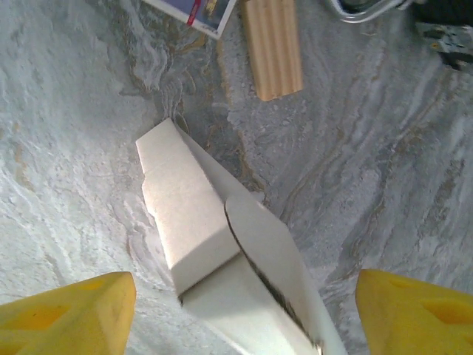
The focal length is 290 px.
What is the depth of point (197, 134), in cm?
20.6
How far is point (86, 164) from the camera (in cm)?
19.3
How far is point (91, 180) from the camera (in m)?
0.199
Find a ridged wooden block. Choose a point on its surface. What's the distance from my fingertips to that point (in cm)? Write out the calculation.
Where the fingertips would meet: at (244, 287), depth: about 9.3 cm
Ridged wooden block: at (270, 20), depth: about 16.7 cm
Forward = object depth - fingertip depth = 16.7 - 9.3 = 7.4 cm
Right of the fingertips: about 1.6 cm
Down from the fingertips: about -12.6 cm
Total distance = sqrt(forward^2 + right^2 + down^2) = sqrt(7.4^2 + 1.6^2 + (-12.6)^2) = 14.7 cm
